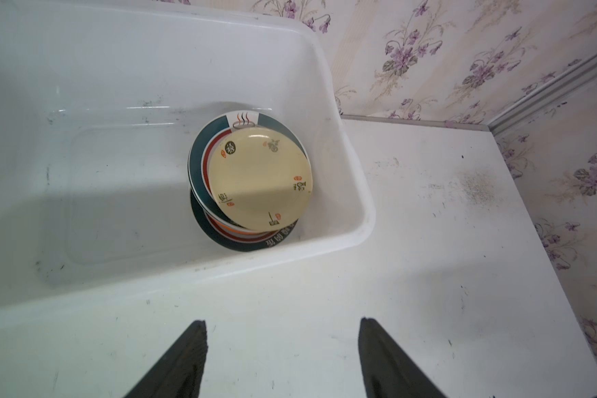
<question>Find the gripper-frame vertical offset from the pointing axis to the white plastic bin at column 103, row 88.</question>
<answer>7.5 cm up in the wrist view.</answer>
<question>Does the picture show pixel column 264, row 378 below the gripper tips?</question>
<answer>Yes.</answer>
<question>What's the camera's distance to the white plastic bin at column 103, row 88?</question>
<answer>Somewhere near 33.9 cm.</answer>
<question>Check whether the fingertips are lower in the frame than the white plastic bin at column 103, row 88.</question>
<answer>Yes.</answer>
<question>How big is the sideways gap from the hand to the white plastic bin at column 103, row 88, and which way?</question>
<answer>My estimate is 26.9 cm left.</answer>
